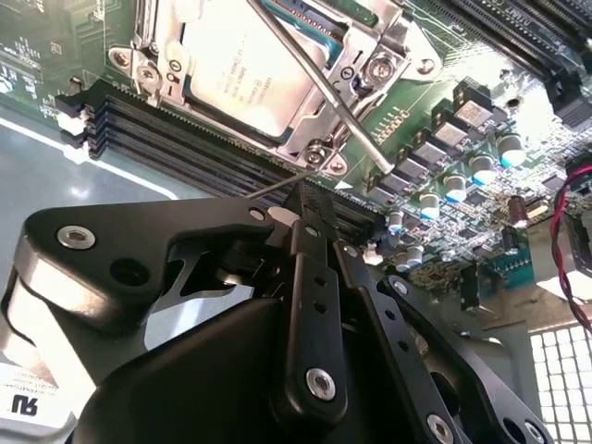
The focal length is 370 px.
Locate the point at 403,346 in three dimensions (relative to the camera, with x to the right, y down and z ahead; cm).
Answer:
(2.5, 2.9, 8.5)

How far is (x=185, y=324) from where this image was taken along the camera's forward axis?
17.1cm

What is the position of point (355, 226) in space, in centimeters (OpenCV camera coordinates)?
(3.1, 0.2, 18.5)

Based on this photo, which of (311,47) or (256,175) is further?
(256,175)

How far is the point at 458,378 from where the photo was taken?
0.094 m

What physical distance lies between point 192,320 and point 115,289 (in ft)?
0.378

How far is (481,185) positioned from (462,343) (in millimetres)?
73

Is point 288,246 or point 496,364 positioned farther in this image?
point 496,364

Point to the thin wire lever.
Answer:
[343, 108]

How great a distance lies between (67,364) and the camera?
0.062 metres

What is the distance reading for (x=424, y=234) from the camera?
186 mm

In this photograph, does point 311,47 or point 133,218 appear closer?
point 133,218

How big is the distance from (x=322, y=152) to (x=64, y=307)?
106 millimetres

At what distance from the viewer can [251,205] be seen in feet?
0.390

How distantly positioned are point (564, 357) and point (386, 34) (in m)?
0.151

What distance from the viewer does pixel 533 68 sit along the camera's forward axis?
0.106m

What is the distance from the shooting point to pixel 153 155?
0.577 feet

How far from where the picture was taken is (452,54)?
0.109 m

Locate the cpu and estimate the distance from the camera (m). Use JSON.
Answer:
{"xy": [243, 71], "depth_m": 0.121}
